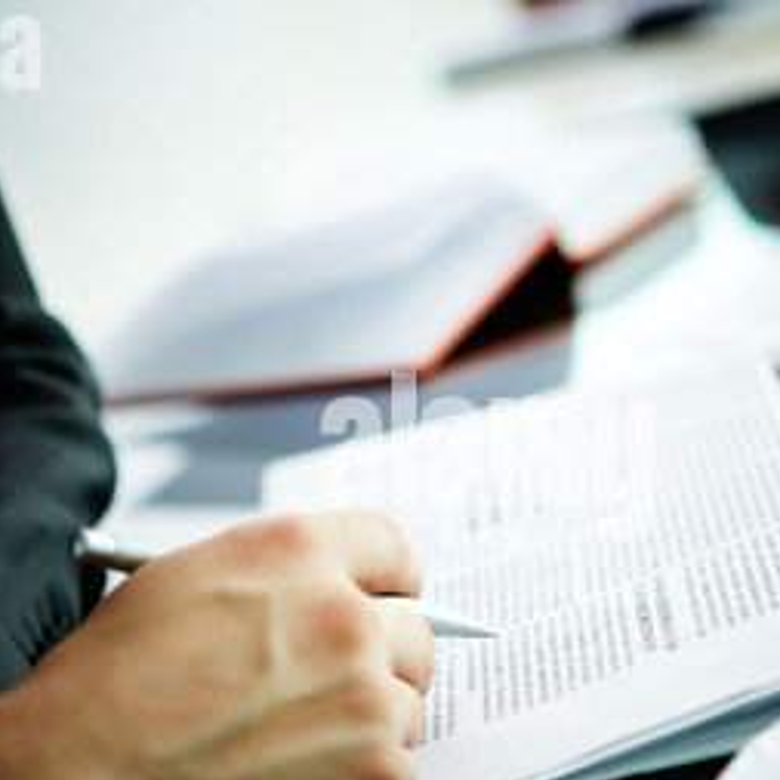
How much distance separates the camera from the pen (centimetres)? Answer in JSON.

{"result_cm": 71.6}

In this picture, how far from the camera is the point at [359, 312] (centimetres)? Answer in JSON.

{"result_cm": 98.9}

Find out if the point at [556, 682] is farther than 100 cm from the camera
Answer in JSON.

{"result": false}

